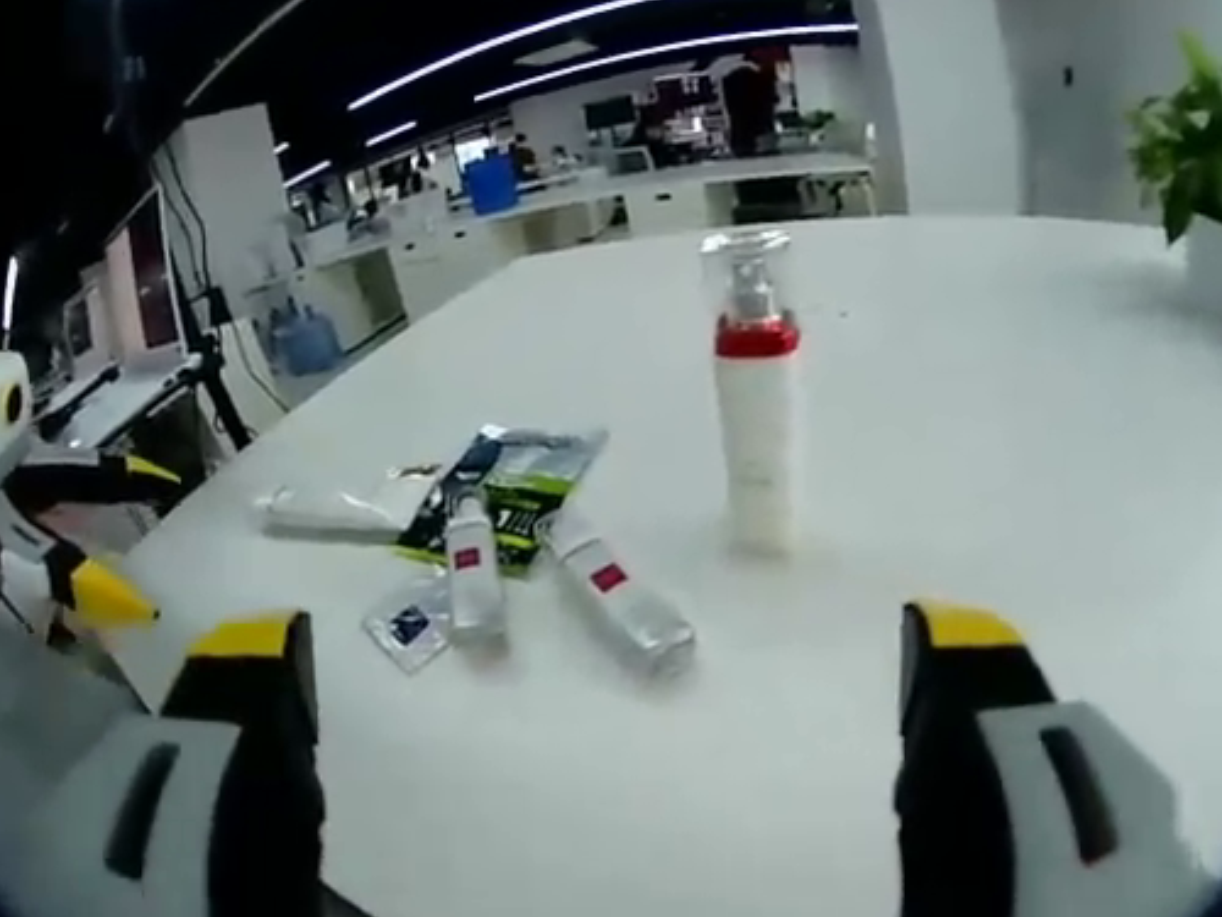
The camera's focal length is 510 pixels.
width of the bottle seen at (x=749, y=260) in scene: 3.8 centimetres
